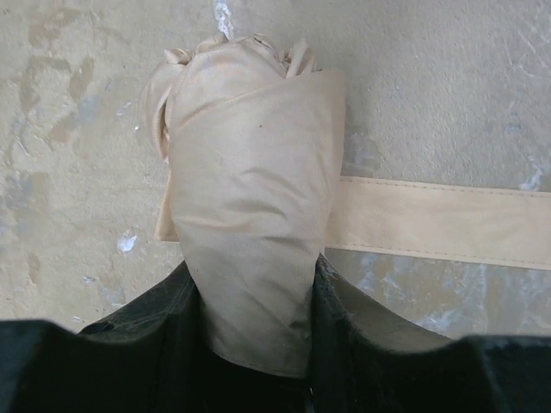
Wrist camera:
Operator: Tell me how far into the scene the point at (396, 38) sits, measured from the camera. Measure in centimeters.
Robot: 14.3 centimeters
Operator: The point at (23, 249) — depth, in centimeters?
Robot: 17.0 centimeters
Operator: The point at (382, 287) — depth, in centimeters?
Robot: 15.2 centimeters
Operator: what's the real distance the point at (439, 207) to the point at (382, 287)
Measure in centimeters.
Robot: 3.9 centimeters
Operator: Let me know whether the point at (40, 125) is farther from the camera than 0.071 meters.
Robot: yes
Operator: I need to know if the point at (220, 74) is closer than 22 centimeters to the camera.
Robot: yes
